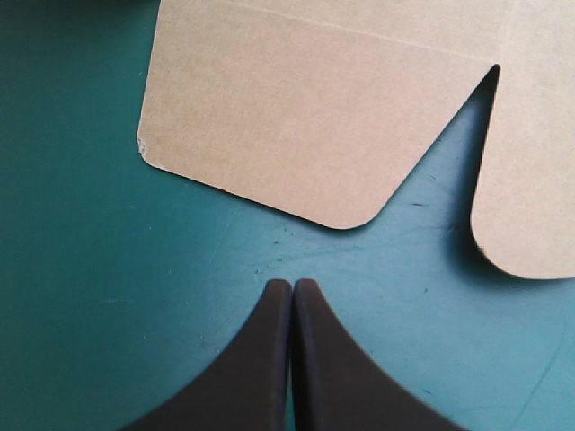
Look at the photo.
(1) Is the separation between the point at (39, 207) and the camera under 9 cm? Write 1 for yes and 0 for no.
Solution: 0
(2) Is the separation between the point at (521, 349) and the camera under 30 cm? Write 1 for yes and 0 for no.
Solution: 1
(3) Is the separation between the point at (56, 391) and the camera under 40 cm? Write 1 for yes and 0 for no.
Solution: 1
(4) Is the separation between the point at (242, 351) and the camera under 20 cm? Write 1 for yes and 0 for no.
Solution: 1
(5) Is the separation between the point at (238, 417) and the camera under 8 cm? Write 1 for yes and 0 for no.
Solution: 1
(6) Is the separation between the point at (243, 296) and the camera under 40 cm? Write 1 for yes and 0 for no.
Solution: 1
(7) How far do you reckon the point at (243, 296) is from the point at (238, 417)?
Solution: 13.2 cm.
